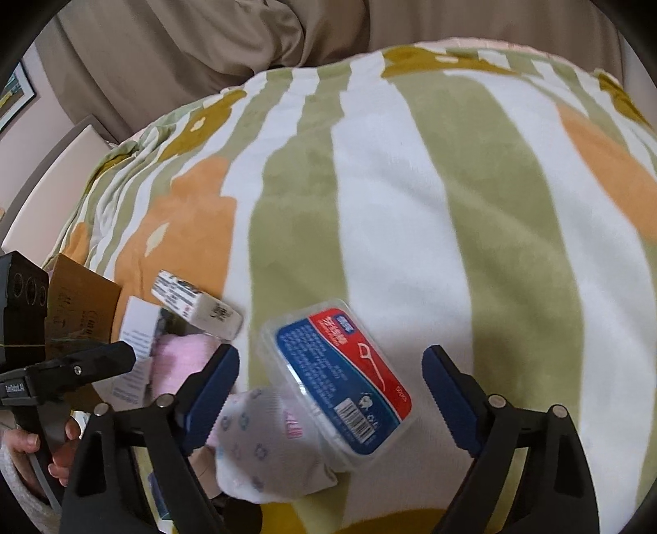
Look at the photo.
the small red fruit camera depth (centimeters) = Not visible
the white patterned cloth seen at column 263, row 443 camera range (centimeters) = 9.9
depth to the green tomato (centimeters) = Not found
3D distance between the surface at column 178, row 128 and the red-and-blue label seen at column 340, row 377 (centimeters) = 77.6
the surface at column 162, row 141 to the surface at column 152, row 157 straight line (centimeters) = 9.2
